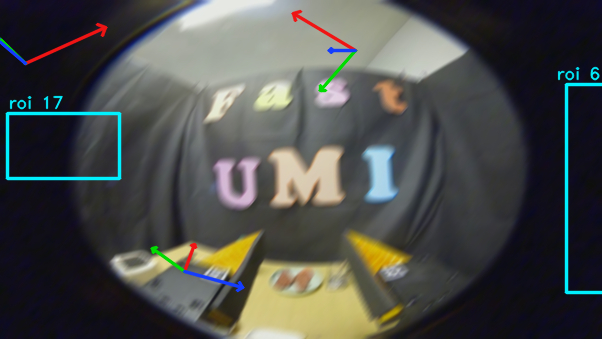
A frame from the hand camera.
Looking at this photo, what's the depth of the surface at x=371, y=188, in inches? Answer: 28.7 inches
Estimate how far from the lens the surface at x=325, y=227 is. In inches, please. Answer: 28.6 inches
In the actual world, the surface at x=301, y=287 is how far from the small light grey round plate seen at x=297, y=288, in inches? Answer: 1.0 inches
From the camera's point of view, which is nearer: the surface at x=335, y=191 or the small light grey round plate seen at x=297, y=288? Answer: the small light grey round plate seen at x=297, y=288
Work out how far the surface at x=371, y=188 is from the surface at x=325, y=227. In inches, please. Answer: 12.6 inches
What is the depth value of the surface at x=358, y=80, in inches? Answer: 31.5 inches
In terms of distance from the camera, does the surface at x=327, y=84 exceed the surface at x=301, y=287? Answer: yes
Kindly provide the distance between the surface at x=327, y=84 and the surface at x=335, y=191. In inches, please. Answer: 30.2 inches
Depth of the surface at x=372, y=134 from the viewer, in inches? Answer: 29.8 inches
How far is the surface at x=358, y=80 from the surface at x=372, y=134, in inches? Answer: 19.1 inches
